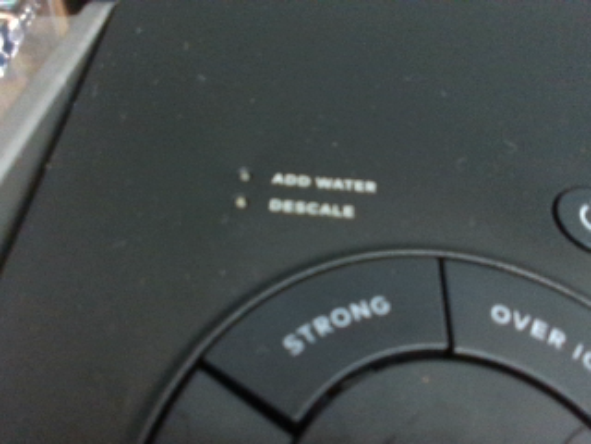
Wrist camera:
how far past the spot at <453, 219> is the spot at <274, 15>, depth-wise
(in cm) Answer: Roughly 2.5 cm
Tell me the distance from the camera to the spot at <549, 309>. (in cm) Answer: Roughly 7.0 cm
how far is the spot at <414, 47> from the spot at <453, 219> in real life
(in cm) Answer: Roughly 3.8 cm
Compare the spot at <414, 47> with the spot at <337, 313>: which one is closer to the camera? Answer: The spot at <337, 313>
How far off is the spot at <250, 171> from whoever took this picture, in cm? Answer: Roughly 8.0 cm
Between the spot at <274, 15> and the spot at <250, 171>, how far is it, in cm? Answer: Roughly 3.7 cm
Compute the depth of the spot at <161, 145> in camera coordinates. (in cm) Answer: Roughly 8.2 cm
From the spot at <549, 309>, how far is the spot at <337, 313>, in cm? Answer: Roughly 2.6 cm
